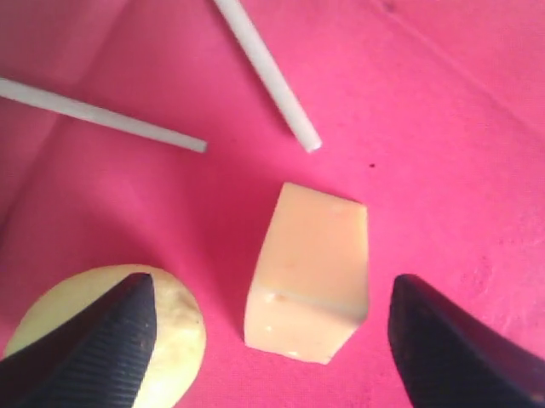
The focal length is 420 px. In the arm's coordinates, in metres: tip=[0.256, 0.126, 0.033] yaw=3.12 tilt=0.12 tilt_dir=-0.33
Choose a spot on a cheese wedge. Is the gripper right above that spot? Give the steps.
Cheese wedge: pixel (311, 267)
Where the gripper would land: (276, 302)
Gap right in the picture ≈ 0.009 m
Gap up in the picture ≈ 0.008 m
Picture right, in the arm's axes = (cos(yaw), sin(yaw)) = (cos(3.12), sin(3.12)) = (-1.000, 0.022)
Picture up, in the arm's axes = (-sin(yaw), cos(yaw)) = (-0.022, -1.000)
Move = gap right · picture right + gap up · picture up = 0.009 · (-1.000, 0.022) + 0.008 · (-0.022, -1.000) = (-0.009, -0.008) m
Goal = tip + move = (0.256, 0.126) + (-0.009, -0.008) = (0.247, 0.118) m
Length of the move = √((-0.009)² + (-0.008)²) = 0.012 m
Lined up (within 0.02 m)? 0.012 < 0.02, so yes
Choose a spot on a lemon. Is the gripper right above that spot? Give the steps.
Lemon: pixel (178, 334)
Where the gripper would land: (276, 302)
Gap right in the picture ≈ -0.033 m
Gap up in the picture ≈ -0.021 m
Picture right, in the arm's axes = (cos(yaw), sin(yaw)) = (cos(3.12), sin(3.12)) = (-1.000, 0.022)
Picture up, in the arm's axes = (-sin(yaw), cos(yaw)) = (-0.022, -1.000)
Move = gap right · picture right + gap up · picture up = -0.033 · (-1.000, 0.022) + (-0.021) · (-0.022, -1.000) = (0.033, 0.020) m
Goal = tip + move = (0.256, 0.126) + (0.033, 0.020) = (0.289, 0.146) m
Length of the move = √(0.033² + 0.020²) = 0.039 m
Lined up (within 0.02 m)? 0.039 ≥ 0.02, so no
